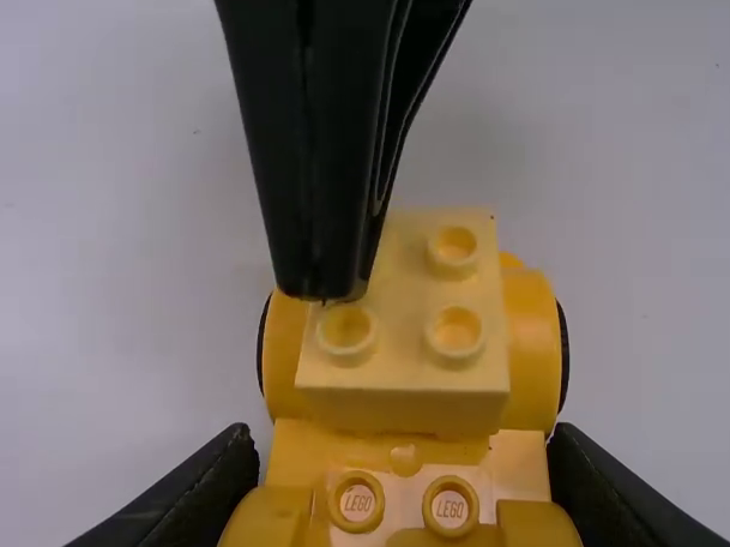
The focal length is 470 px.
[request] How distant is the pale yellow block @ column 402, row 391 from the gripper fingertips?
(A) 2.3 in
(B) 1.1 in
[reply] (B) 1.1 in
